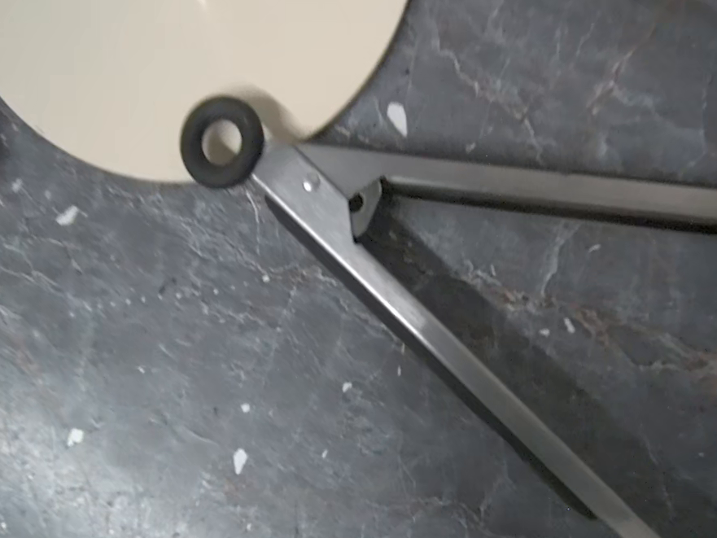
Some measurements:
**Question:** From the camera, how far is the spot at pixel 354,117? Report lengths in centimetres. Round it. Answer in a sentence.
**Answer:** The z-distance from the camera to the spot at pixel 354,117 is 17 cm.

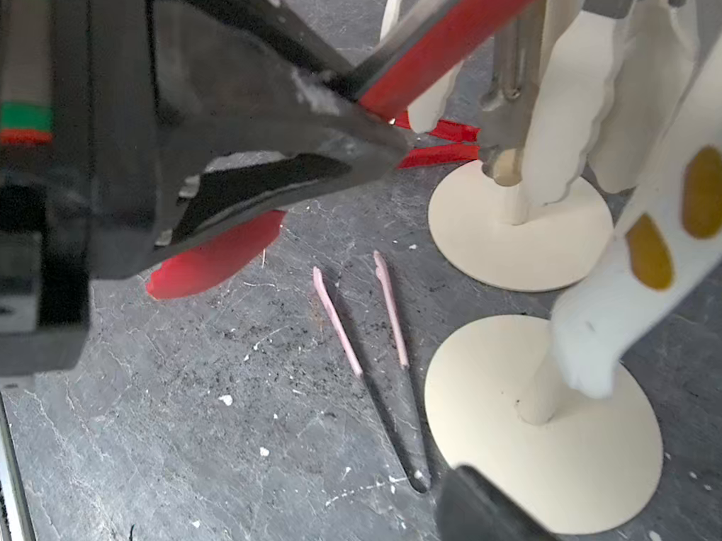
**Question:** From the camera, how far is the spot at pixel 150,517? Report lengths in centimetres. Round it. Answer in a sentence.
**Answer:** The z-distance from the camera to the spot at pixel 150,517 is 37 cm.

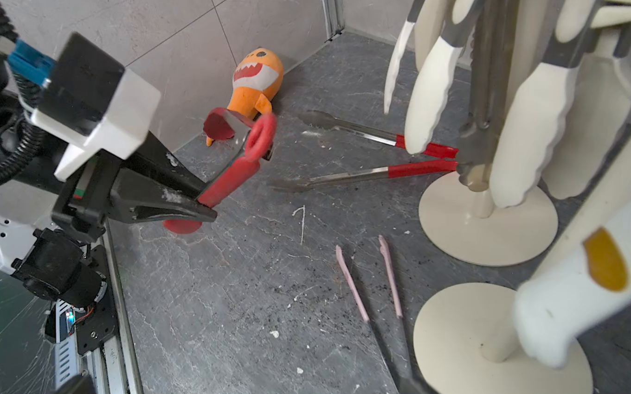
**Question:** From the camera, how far is the spot at pixel 521,139? Report lengths in centimetres. Round it. Answer in a sentence.
**Answer:** The z-distance from the camera to the spot at pixel 521,139 is 22 cm.

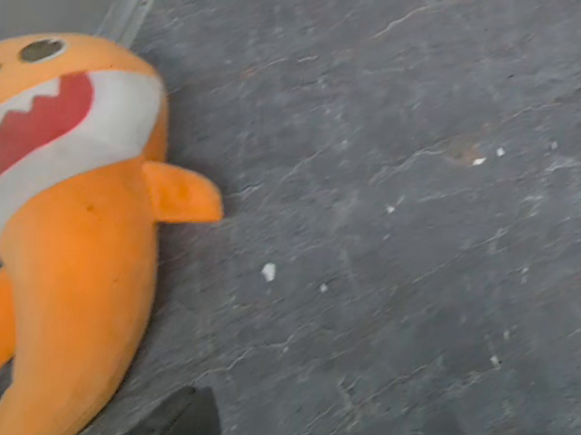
**Question:** From the camera, how far is the spot at pixel 441,134? Report lengths in centimetres. Round it. Answer in a sentence.
**Answer:** The z-distance from the camera to the spot at pixel 441,134 is 38 cm.

